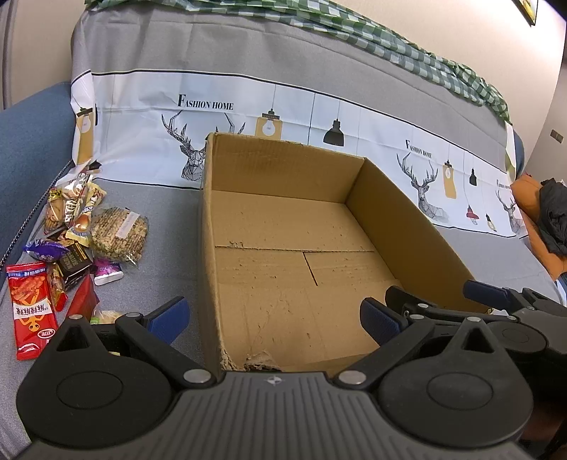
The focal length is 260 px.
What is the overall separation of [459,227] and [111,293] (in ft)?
2.810

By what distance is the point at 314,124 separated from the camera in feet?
1.949

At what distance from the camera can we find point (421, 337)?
0.231 ft

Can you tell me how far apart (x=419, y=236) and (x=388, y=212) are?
3.03 inches

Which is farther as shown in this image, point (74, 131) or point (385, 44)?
point (385, 44)

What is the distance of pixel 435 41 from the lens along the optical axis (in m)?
0.649

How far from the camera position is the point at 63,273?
23.8 cm

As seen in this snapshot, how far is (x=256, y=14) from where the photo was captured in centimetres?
44.5

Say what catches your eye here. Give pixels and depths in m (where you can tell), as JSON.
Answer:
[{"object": "blue armrest", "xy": [32, 127]}, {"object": "red packet", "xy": [30, 311]}, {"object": "seeded cracker pack", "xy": [118, 233], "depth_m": 0.294}]

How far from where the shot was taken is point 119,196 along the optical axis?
0.395 meters

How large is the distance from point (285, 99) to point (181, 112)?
0.240m

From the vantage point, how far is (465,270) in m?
0.251

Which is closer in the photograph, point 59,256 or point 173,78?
point 59,256

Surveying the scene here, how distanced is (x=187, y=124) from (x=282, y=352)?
1.660ft

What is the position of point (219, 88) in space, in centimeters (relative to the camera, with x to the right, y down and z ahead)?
(-12.6, -32.7, 51.3)

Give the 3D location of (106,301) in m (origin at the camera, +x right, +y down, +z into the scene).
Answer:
(-0.196, 0.076, 0.253)

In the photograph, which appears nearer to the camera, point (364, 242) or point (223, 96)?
point (364, 242)

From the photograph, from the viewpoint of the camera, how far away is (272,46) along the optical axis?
49.5cm
